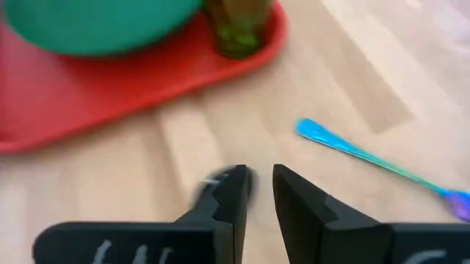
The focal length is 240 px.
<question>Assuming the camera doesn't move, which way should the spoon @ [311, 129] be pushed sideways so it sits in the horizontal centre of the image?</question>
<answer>Left.</answer>
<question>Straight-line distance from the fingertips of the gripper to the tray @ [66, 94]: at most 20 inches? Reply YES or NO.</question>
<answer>YES.</answer>
